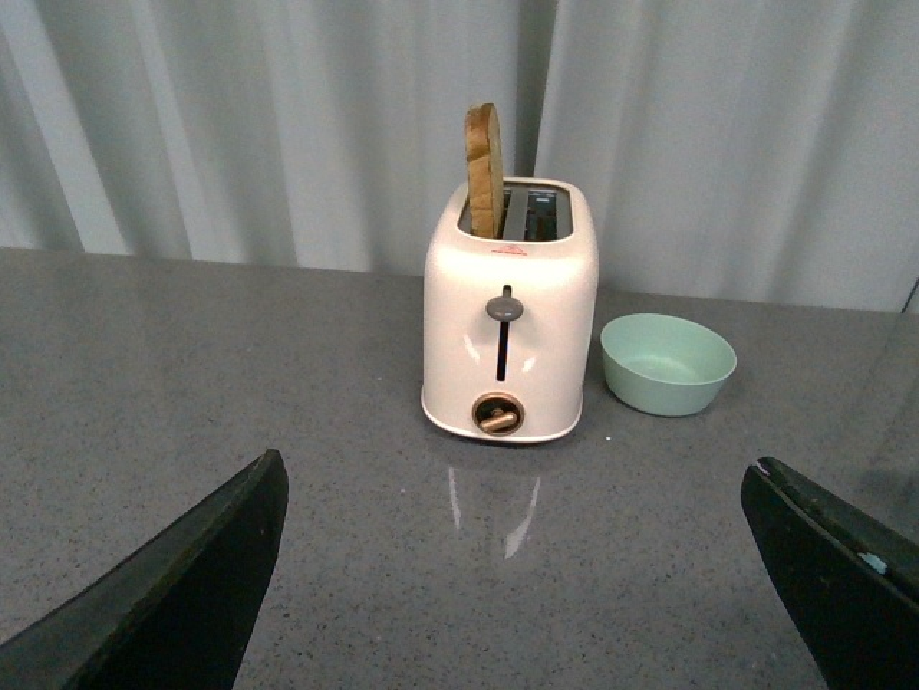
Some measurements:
Q1. Check the distance from my fingertips to the toaster near (509,301).
A1. around 10.8in

